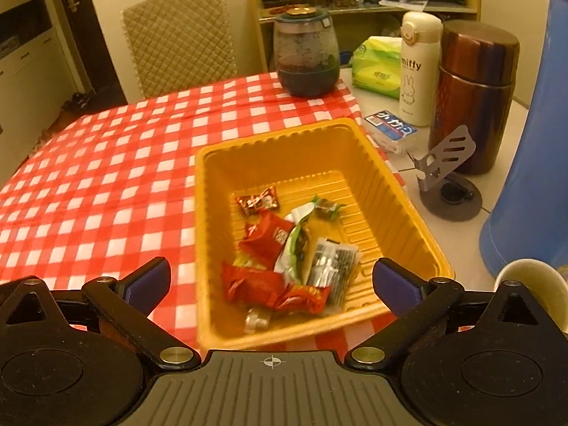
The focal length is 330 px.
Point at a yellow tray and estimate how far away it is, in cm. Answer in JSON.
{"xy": [329, 159], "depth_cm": 44.2}
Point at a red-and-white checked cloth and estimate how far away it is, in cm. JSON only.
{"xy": [103, 200], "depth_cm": 47.6}
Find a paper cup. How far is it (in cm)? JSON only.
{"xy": [543, 281], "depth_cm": 21.1}
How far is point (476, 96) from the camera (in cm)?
33.5
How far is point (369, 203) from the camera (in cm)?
36.7
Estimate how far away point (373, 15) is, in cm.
119.0
